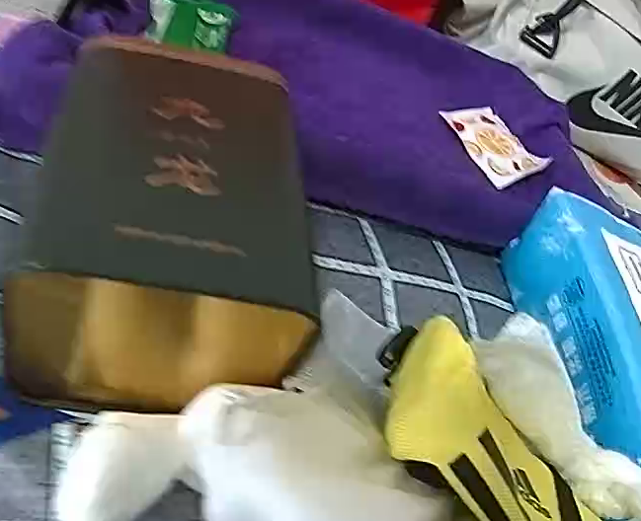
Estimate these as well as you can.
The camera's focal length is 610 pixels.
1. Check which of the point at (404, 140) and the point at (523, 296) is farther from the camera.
the point at (404, 140)
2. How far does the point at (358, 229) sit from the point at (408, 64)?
about 0.206 m
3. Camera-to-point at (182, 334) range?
about 0.146 m
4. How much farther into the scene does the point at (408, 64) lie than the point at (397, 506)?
about 0.301 m
